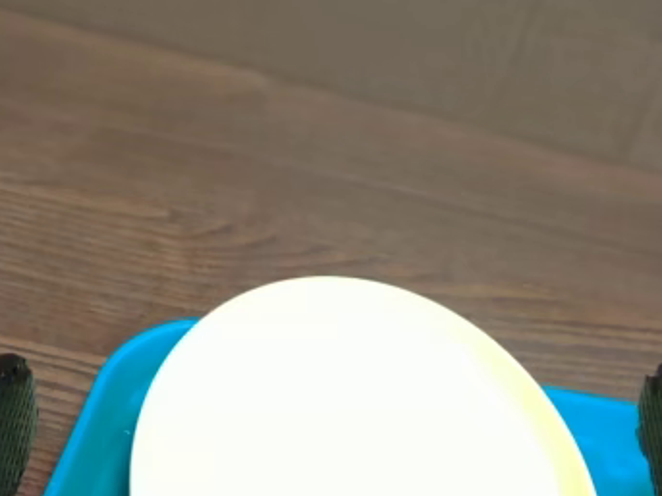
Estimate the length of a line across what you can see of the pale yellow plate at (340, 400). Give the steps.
Real span ≈ 17.6 cm
Edge pixels: (147, 395), (543, 395)
Span in the image = 543 - 147 = 396 px
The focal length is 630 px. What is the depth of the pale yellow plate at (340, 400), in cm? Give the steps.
Depth = focal length × real span / span in the image = 630 × 17.6 / 396 = 28.0 cm
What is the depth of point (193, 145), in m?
0.47
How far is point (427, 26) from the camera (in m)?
0.60
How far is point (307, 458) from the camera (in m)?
0.26
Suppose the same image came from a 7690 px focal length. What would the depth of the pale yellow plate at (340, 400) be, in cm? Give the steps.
Depth = focal length × real span / span in the image = 7690 × 17.6 / 396 = 341.8 cm
